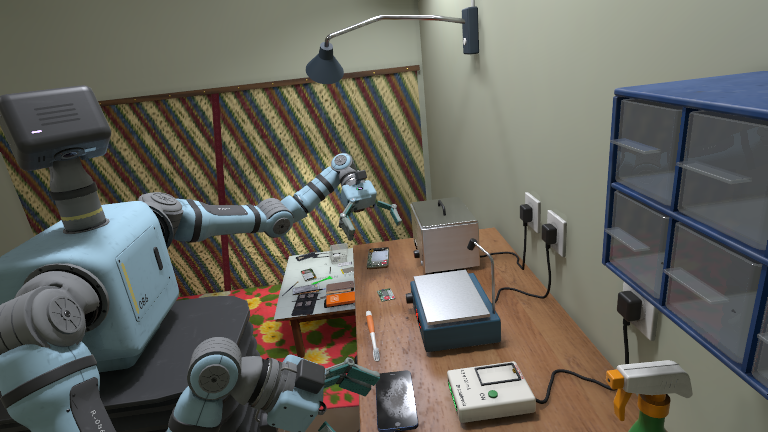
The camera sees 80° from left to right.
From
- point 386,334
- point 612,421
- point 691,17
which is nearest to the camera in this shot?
point 691,17

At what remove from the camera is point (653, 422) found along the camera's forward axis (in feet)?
1.78

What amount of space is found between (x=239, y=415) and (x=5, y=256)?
0.45 m

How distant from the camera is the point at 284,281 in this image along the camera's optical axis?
2.47m

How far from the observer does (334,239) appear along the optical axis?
2.91 meters

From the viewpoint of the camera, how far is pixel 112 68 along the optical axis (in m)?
2.48

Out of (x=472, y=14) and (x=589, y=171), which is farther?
(x=472, y=14)

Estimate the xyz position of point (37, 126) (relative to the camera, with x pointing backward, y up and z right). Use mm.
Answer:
(-640, 125, -486)

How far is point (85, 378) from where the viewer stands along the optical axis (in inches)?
23.47

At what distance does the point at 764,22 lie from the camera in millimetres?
464

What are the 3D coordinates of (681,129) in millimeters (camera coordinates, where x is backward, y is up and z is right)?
(-379, 72, 247)

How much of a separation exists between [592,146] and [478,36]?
0.76 metres

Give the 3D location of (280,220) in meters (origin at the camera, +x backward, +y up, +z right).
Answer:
(-1.171, -0.012, -0.266)

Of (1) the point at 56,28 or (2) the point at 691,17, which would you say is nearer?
(2) the point at 691,17

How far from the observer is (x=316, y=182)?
4.087 feet

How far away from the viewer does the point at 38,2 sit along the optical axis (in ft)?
7.70

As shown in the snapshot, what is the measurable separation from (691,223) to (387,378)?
63.6 centimetres

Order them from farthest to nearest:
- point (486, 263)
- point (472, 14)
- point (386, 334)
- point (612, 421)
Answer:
1. point (472, 14)
2. point (486, 263)
3. point (386, 334)
4. point (612, 421)

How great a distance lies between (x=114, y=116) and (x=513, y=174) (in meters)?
2.30

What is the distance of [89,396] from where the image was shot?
59.6 centimetres

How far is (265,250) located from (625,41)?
2515mm

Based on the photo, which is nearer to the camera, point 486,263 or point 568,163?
point 568,163

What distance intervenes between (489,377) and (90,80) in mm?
2662
